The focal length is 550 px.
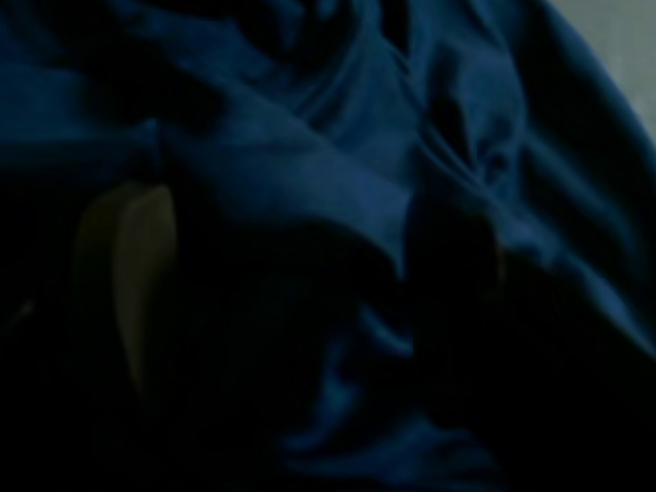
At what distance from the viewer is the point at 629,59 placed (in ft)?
0.933

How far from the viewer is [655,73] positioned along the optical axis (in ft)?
0.947

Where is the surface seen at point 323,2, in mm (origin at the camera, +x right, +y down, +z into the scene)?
(-1, -66, 150)

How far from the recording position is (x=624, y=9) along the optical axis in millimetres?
301

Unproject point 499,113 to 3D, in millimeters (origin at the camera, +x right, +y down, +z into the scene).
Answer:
(61, -47, 202)

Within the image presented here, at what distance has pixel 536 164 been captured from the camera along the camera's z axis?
212 millimetres

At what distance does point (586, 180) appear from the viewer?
0.216 meters

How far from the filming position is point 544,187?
21.1 centimetres

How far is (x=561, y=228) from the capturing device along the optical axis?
0.210m

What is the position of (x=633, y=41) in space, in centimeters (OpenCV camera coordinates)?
(15.4, -10.4, 29.2)

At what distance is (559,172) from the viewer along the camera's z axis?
0.214 m

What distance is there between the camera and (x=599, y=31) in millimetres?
283
